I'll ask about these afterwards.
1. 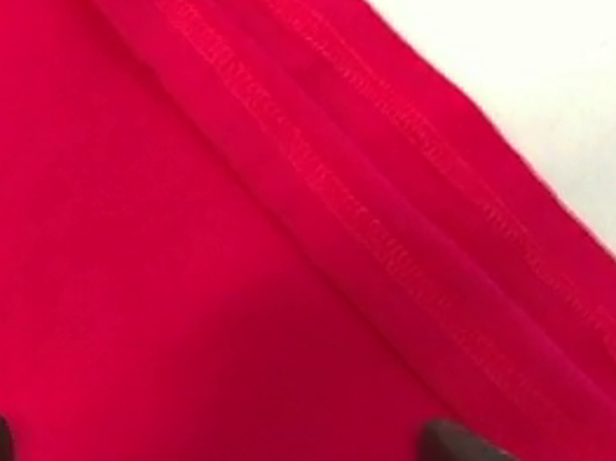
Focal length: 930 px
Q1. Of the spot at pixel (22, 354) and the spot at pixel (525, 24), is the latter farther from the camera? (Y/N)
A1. Y

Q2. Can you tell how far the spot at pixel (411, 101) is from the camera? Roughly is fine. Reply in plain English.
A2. Along the camera's viewing axis, the spot at pixel (411, 101) is 10 inches out.

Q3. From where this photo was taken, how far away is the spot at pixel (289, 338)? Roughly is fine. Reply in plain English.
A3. From where the picture was taken, the spot at pixel (289, 338) is about 10 inches away.

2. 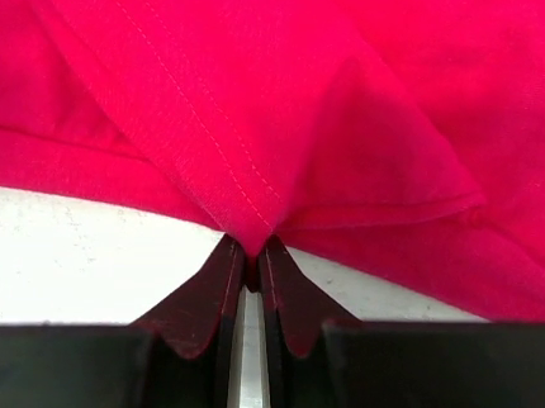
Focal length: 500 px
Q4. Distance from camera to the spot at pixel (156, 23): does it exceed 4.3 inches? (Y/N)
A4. Y

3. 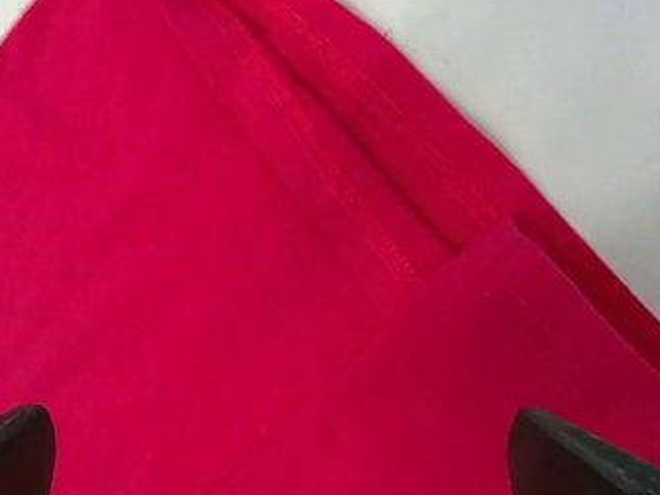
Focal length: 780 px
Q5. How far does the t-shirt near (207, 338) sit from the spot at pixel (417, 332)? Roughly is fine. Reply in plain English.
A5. The Euclidean distance from the spot at pixel (417, 332) to the t-shirt near (207, 338) measures 3 inches.

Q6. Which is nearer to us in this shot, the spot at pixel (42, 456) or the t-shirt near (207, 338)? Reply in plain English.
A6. Weighing the spot at pixel (42, 456) against the t-shirt near (207, 338) for camera distance, the nearer is the spot at pixel (42, 456).

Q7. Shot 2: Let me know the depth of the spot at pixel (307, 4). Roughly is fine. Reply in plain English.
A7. Relative to the camera, the spot at pixel (307, 4) sits at a depth of 5 inches.

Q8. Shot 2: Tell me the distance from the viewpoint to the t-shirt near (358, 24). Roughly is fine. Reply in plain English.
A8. The photo places the t-shirt near (358, 24) at a depth of 5 inches.

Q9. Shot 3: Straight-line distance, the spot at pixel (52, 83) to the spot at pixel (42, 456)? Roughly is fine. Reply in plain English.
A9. Between the spot at pixel (52, 83) and the spot at pixel (42, 456), the distance is 9 inches.

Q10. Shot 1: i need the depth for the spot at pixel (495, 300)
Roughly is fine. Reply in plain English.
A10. The spot at pixel (495, 300) is at a depth of 10 inches.

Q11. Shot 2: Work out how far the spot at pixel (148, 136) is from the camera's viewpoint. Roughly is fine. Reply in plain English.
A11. The distance from the camera to the spot at pixel (148, 136) is 6 inches.

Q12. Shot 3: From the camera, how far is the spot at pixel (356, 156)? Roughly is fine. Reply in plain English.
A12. The spot at pixel (356, 156) sits 11 inches from the camera.

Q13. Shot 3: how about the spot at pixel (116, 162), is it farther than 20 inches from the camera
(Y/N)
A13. N

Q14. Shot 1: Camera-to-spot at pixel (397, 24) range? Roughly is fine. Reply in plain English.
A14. From where the picture was taken, the spot at pixel (397, 24) is about 11 inches away.

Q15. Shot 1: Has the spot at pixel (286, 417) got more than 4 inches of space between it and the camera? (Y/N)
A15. Y

